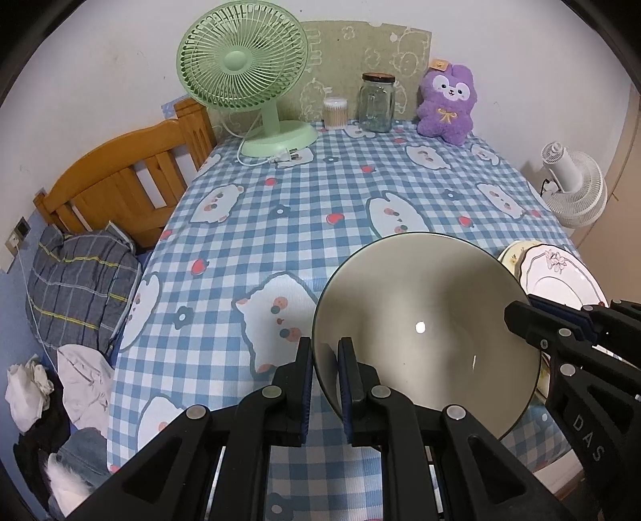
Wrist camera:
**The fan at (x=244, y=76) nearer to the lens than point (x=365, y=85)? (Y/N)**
Y.

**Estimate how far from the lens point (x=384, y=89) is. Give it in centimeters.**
Point (x=384, y=89) sits about 39.2 centimeters away.

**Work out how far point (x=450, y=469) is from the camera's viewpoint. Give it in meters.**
0.047 meters or so.

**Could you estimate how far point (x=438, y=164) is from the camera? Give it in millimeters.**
Approximately 389 millimeters.

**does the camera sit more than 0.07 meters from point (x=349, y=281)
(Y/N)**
Y.

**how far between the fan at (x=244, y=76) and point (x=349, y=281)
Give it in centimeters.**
Around 36.0 centimeters, point to point.

